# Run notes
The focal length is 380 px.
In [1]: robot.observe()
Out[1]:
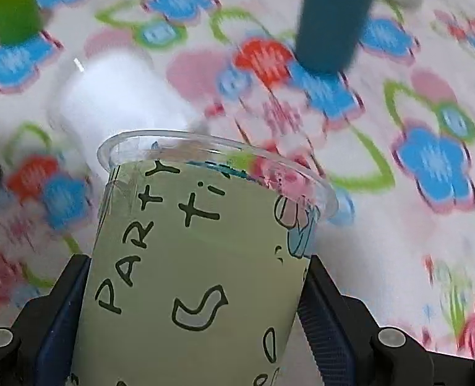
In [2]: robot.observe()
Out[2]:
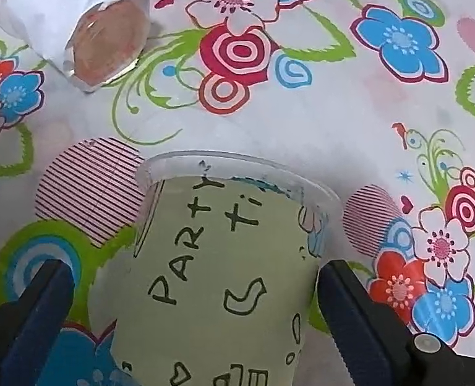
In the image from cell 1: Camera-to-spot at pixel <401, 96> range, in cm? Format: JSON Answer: {"answer_cm": 31.2}
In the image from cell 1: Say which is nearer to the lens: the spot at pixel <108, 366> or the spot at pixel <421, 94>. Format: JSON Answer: {"answer": "spot at pixel <108, 366>"}
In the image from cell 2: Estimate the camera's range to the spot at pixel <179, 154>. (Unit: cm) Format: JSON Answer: {"answer_cm": 18.9}
